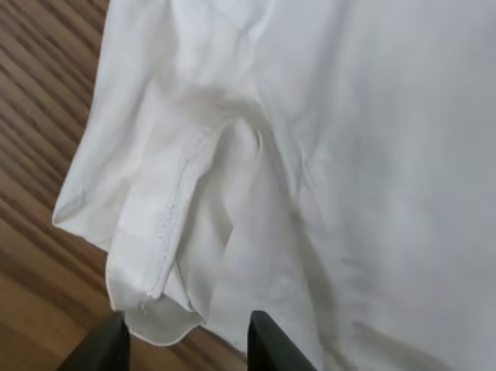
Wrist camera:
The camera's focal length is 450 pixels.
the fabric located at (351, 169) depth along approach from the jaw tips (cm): 9.4
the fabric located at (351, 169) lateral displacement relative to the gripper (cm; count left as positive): -6.6
